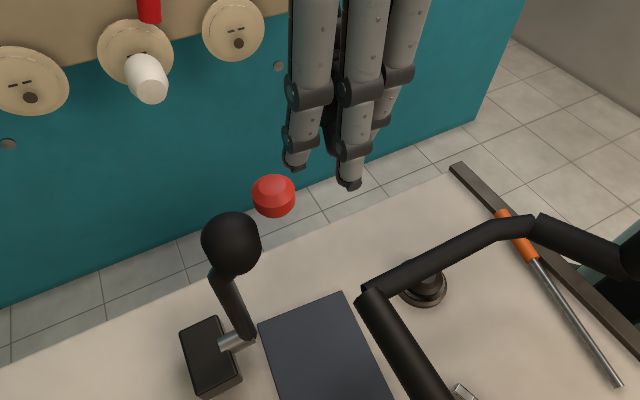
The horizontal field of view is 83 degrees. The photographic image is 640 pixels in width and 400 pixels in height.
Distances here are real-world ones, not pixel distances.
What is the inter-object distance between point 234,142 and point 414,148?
94.3 centimetres

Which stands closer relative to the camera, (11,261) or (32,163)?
(32,163)

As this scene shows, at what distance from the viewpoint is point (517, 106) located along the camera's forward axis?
2.01 meters

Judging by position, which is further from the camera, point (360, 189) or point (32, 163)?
point (360, 189)

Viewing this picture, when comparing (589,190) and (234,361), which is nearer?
(234,361)

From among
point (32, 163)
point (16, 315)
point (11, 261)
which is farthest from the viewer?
point (16, 315)

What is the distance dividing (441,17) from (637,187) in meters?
1.23

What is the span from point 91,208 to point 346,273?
1013 mm

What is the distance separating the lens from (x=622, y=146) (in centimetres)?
182.3

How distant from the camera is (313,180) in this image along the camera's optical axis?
1.65m

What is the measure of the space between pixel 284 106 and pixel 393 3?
1.15 meters

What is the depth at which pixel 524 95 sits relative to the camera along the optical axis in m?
2.07

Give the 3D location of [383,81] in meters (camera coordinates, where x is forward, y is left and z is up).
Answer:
(0.168, -0.029, 0.055)

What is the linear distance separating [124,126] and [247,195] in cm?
56.9

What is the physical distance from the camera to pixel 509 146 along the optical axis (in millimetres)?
1823

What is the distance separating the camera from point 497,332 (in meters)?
0.50

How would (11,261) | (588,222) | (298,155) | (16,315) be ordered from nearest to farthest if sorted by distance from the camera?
(298,155) → (11,261) → (16,315) → (588,222)

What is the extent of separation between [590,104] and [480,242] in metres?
2.15

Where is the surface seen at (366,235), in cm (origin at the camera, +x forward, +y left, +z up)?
(59.1, -7.5, -5.8)

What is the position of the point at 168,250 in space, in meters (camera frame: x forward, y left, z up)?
(1.463, 0.608, -0.203)

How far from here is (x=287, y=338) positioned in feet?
1.60

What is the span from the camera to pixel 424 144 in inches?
72.12

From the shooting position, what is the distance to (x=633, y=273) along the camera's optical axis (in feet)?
1.22
